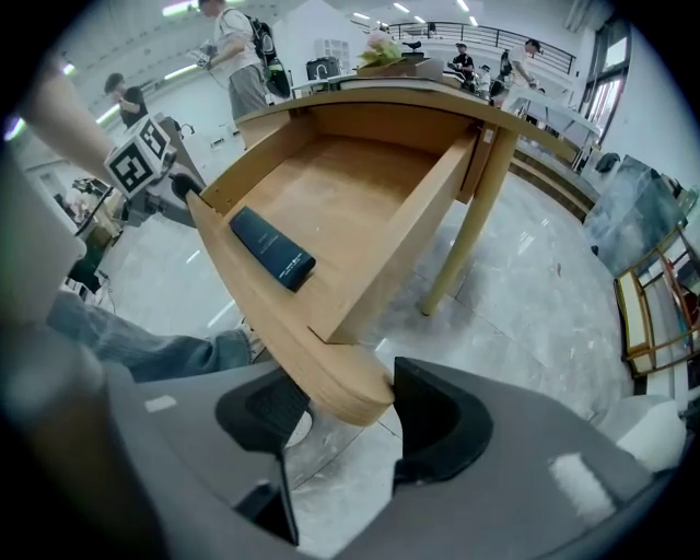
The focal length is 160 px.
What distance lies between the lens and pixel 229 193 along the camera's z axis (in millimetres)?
248

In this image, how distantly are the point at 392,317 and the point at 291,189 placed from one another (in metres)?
0.382

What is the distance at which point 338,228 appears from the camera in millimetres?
193

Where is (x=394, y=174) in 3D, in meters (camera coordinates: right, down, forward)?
(0.059, -0.146, 0.205)

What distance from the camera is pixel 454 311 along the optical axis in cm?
43.3

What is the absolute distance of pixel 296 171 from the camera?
26.2 cm

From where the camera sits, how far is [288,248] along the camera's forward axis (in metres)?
0.167

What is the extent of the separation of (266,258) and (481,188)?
29.6 cm

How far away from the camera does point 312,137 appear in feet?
0.972

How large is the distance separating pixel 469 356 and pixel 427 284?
23.8 centimetres

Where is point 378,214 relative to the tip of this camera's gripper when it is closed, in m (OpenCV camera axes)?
(0.039, -0.129, 0.080)

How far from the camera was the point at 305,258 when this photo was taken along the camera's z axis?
0.526 ft

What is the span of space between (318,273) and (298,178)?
0.627ft

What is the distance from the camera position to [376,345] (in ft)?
1.320

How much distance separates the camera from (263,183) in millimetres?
274

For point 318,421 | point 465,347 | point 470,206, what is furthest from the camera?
point 465,347

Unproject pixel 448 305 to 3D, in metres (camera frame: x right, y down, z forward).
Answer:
(0.286, 0.080, 0.442)

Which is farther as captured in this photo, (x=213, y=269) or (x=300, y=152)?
(x=213, y=269)

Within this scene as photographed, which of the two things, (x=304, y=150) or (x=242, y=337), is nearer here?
(x=304, y=150)

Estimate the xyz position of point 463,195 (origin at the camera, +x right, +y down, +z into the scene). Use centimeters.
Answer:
(15.3, -11.5, 18.8)

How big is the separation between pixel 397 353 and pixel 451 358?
0.146m

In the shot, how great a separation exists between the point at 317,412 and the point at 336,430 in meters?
0.060

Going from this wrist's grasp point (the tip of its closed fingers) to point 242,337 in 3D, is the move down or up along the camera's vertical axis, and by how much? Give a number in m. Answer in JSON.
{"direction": "down", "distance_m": 0.094}

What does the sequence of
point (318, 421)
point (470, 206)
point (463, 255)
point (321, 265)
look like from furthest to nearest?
point (318, 421), point (463, 255), point (470, 206), point (321, 265)

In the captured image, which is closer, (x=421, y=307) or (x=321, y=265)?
(x=321, y=265)

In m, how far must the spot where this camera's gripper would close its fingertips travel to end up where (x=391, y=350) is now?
0.332

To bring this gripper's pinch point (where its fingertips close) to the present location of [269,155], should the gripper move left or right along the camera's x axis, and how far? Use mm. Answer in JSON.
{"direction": "left", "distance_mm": 156}
